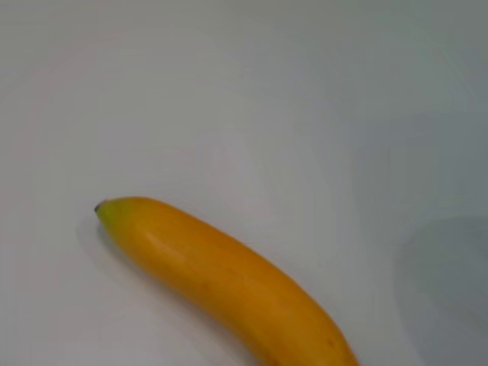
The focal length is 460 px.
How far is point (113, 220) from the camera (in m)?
0.240
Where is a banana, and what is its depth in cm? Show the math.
Location: (284, 327)
Endpoints: (207, 311), (254, 252)
Apparent size = sqrt((254 - 207)**2 + (311 - 252)**2) = 75 px
Physical size ~ 3.7 cm
Depth = focal length * physical size / apparent size = 460 * 3.7 / 75 = 22.7 cm
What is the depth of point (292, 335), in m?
0.209
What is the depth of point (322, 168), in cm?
32.5
